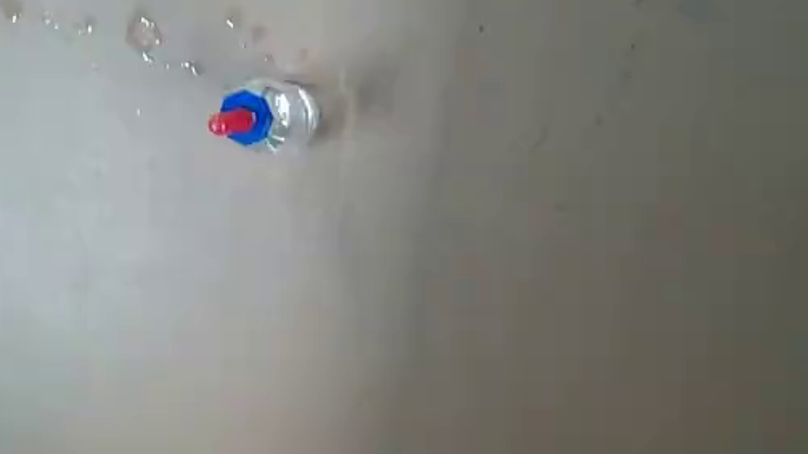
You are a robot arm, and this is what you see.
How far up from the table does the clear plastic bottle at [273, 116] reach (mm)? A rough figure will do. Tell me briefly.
Its top is 120 millimeters up.
